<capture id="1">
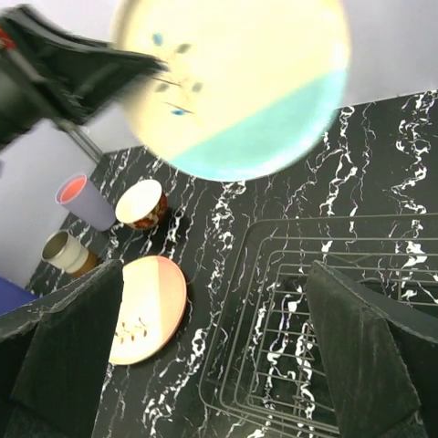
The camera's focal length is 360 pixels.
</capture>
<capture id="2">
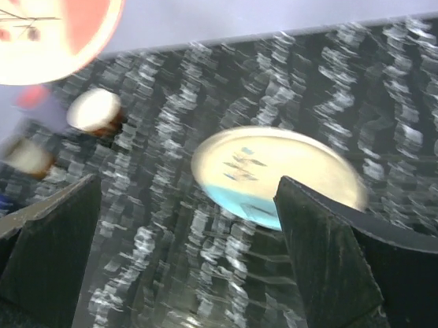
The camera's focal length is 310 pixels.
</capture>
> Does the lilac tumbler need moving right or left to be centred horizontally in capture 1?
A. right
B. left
A.
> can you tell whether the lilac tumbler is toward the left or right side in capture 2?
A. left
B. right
A.
